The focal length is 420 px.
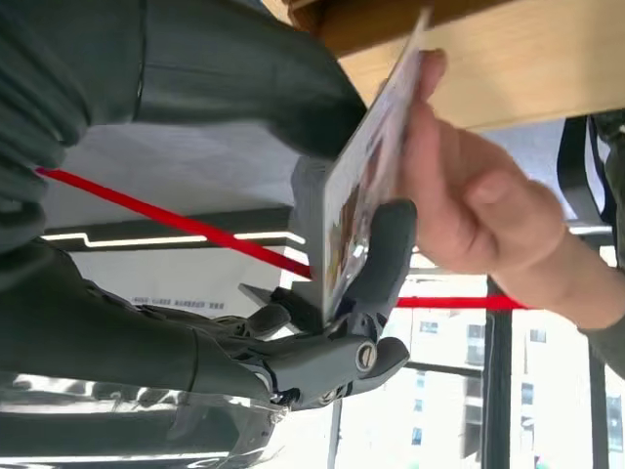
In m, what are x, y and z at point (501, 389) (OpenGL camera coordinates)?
(1.372, -1.124, -2.961)

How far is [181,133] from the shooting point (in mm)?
2402

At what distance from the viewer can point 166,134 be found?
2.424 metres

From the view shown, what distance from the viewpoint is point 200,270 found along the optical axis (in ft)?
11.808

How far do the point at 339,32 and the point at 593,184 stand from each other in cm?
87.0

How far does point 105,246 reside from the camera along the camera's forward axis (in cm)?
427.6

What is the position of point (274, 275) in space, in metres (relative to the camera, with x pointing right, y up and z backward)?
(-0.285, -0.312, -3.247)

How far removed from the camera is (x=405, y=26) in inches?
8.65

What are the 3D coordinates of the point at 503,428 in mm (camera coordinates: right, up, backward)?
(1355, -1377, -2887)

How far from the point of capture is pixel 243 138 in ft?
7.753

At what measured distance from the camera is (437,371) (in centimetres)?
337.8

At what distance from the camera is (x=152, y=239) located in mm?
3988

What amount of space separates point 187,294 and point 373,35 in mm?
3587

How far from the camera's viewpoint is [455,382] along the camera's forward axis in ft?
10.798
